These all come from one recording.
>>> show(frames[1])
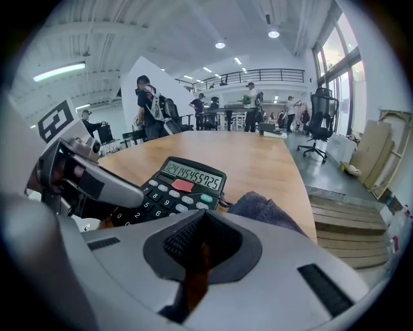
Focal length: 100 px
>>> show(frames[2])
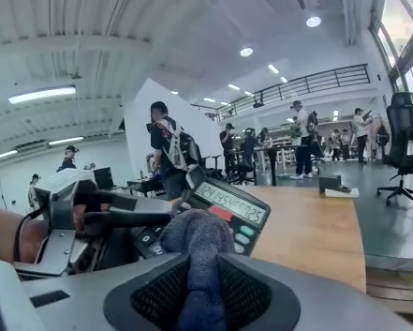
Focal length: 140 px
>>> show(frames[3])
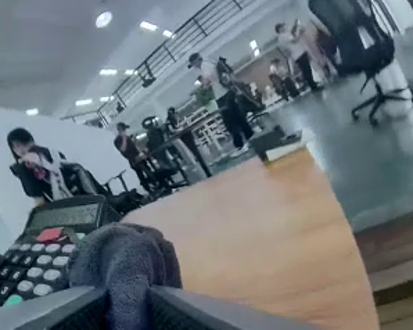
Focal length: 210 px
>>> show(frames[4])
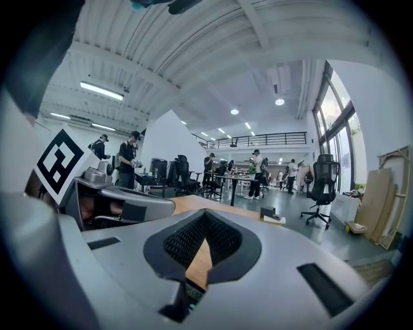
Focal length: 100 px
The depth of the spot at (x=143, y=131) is 4146 millimetres.
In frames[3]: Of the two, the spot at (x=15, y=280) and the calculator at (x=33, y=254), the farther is the calculator at (x=33, y=254).
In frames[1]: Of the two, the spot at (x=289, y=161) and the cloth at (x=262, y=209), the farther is the spot at (x=289, y=161).
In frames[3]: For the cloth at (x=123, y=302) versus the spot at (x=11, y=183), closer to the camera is the cloth at (x=123, y=302).
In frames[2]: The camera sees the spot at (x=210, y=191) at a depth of 204 millimetres.
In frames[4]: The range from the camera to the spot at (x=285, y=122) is 4638 millimetres.
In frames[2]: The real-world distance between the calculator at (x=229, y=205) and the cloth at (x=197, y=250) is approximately 97 millimetres.
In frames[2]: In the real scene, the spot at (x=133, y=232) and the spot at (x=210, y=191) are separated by 117 millimetres, point to point.
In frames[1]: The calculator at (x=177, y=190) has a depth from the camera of 131 millimetres.
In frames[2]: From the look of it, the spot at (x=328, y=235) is 294 millimetres from the camera.
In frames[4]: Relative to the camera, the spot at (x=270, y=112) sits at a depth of 4949 millimetres.
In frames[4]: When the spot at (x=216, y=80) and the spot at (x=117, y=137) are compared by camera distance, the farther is the spot at (x=117, y=137).
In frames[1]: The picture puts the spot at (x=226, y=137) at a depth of 638 millimetres.
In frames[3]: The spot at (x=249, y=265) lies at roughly 317 millimetres from the camera.
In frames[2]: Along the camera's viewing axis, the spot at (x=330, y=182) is 553 millimetres out.
